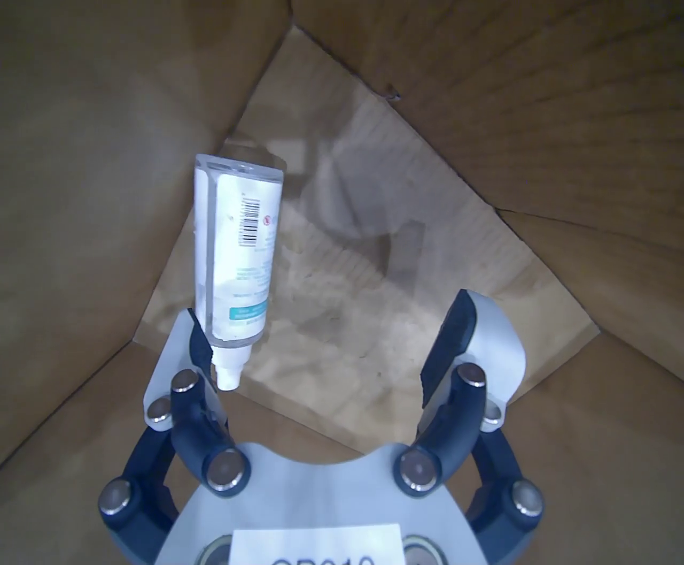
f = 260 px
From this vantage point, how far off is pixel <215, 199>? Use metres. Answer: 0.110 metres
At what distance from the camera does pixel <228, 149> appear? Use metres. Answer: 0.131 metres
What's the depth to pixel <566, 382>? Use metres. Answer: 0.191 metres
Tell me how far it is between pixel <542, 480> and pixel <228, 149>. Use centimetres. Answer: 29.5 centimetres
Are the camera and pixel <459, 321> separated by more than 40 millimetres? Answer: yes
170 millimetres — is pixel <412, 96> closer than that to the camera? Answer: yes
